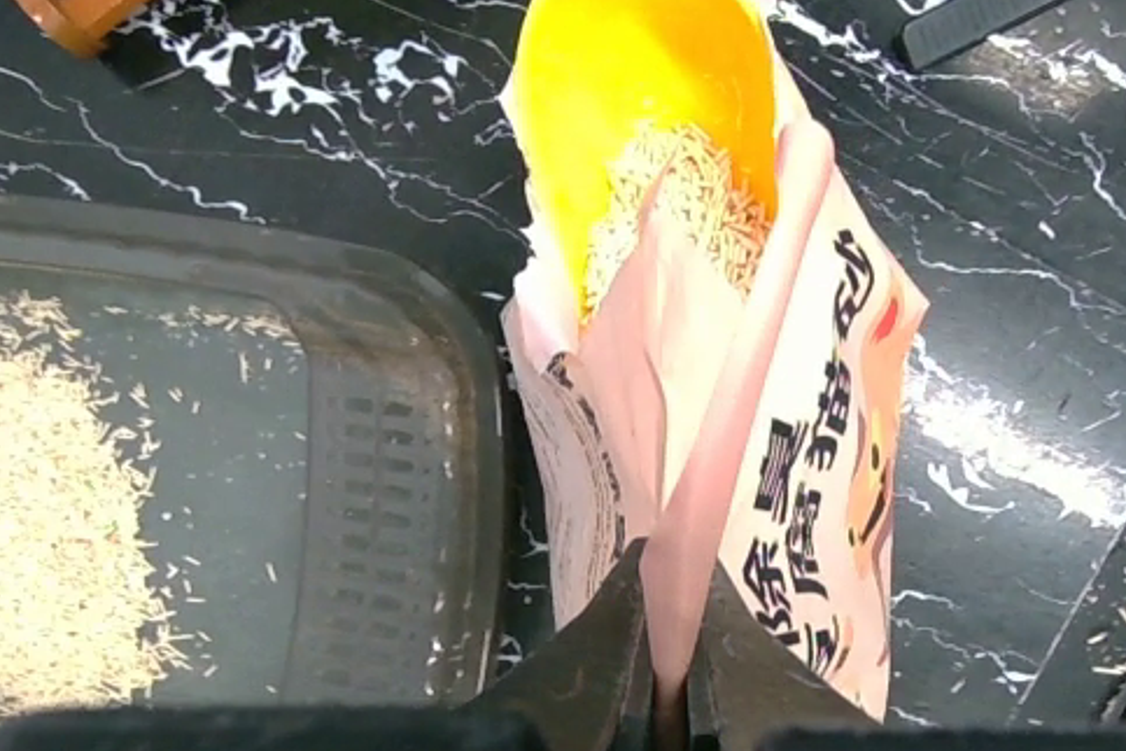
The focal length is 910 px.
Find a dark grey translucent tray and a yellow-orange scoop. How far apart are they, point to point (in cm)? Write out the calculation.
Dark grey translucent tray: pixel (325, 507), depth: about 33.4 cm
Yellow-orange scoop: pixel (642, 33), depth: about 20.2 cm
Difference across the image: about 16.8 cm
Depth difference = 33.4 - 20.2 = 13.2 cm
Total distance = sqrt(difference across the image^2 + depth difference^2) = sqrt(16.8^2 + 13.2^2) = 21.4 cm
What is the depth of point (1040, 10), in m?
0.394
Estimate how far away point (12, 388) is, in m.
0.413
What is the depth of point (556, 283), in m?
0.187
